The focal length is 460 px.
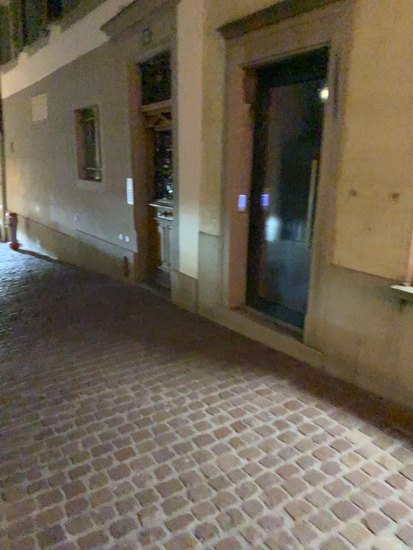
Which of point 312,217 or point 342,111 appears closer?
point 342,111

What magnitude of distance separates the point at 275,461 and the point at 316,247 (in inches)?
57.3

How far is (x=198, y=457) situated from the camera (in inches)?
85.5

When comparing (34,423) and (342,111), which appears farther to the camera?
(342,111)

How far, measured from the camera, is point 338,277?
2.91m

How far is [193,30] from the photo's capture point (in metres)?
3.96

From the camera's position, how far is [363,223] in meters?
2.69

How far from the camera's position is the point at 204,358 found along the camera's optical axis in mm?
3314

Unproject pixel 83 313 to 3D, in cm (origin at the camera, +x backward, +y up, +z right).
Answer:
(-445, -44, -119)

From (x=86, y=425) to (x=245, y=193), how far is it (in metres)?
2.19

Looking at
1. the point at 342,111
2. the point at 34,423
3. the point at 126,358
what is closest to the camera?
the point at 34,423

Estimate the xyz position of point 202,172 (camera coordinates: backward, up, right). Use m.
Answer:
(-4.11, 0.88, -0.03)

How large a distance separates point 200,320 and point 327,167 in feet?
6.16

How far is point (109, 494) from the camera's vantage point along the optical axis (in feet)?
6.39

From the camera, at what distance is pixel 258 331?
144 inches

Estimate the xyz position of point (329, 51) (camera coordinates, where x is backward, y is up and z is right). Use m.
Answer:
(-2.86, 1.36, 0.77)

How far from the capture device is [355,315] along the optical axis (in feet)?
9.21

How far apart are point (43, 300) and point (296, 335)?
2936 millimetres

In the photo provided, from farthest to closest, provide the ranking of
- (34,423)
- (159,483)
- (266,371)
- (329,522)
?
(266,371) > (34,423) > (159,483) > (329,522)

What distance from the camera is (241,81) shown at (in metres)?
3.57

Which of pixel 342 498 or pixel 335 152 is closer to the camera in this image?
pixel 342 498

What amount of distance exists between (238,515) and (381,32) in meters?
2.49

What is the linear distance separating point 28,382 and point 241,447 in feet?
5.24
